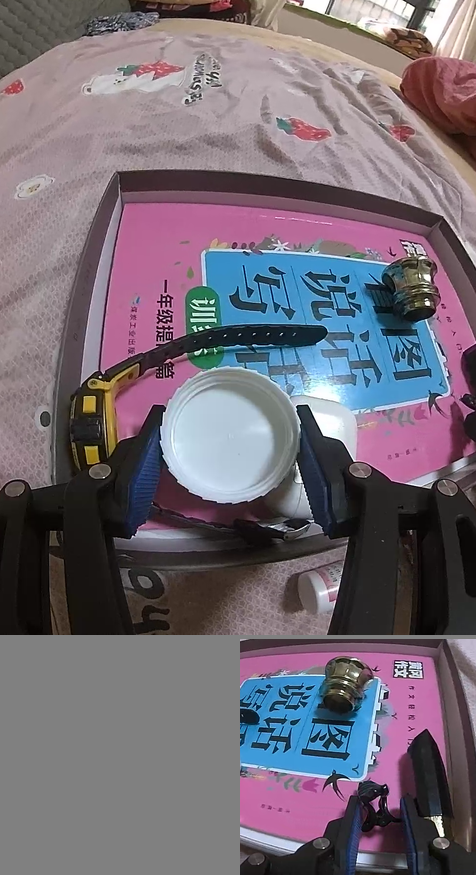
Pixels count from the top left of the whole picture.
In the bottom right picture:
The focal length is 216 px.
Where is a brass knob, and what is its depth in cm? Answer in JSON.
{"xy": [346, 685], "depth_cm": 15.8}
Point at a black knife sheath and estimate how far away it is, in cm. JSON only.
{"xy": [428, 768], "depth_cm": 12.9}
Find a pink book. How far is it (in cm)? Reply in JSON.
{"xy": [412, 726], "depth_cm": 17.4}
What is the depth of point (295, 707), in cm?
18.6
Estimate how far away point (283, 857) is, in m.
0.067
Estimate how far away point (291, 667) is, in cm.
22.4
